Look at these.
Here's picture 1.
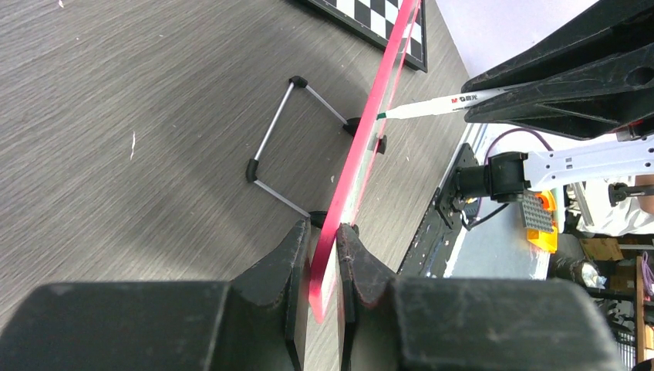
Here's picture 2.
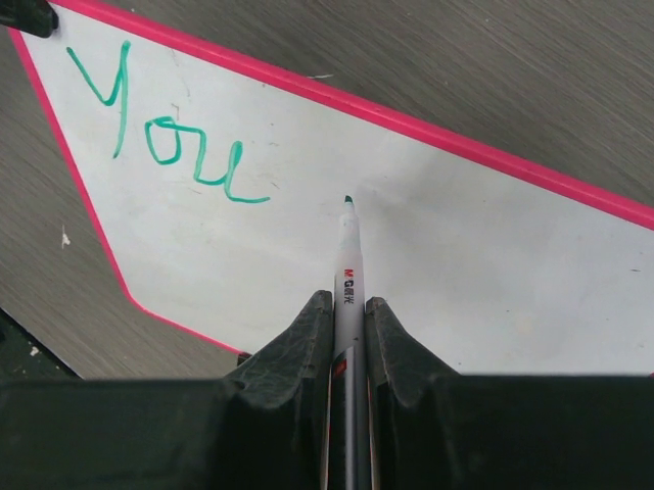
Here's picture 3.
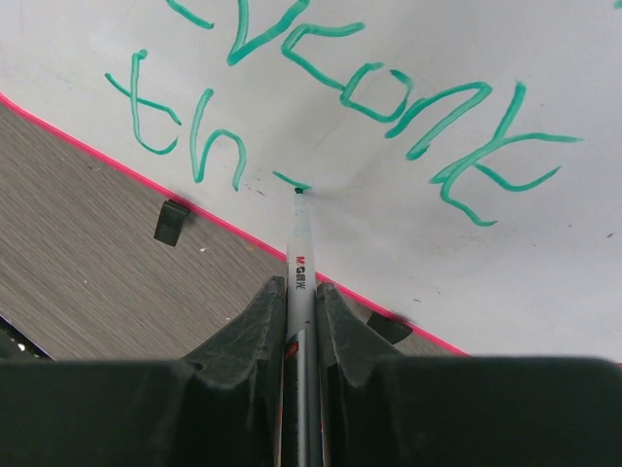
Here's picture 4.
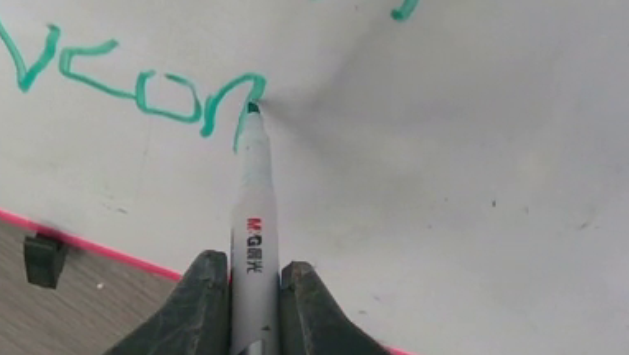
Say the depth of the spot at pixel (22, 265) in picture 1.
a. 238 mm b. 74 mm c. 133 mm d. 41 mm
a
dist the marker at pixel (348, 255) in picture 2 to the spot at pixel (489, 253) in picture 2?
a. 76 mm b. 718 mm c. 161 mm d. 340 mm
a
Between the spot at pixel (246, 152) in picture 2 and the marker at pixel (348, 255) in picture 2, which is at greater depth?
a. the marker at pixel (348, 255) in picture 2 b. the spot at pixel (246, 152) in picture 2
b
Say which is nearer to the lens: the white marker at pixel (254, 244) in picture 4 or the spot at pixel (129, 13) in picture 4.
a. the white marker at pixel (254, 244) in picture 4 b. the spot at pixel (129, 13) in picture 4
a
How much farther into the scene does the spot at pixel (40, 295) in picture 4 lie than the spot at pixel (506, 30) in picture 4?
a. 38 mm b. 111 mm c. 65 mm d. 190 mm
d
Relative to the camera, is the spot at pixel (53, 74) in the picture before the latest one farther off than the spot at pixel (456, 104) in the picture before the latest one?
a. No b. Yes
b
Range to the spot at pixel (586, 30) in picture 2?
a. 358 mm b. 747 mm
a
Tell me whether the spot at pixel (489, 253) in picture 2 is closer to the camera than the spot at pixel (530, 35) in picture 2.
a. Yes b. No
a
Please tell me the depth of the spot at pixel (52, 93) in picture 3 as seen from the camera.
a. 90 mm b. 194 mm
b
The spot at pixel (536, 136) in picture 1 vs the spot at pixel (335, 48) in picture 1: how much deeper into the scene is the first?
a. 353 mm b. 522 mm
a
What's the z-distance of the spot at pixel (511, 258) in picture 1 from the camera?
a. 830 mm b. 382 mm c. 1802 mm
a
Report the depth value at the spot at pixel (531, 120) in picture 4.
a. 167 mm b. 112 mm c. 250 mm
a
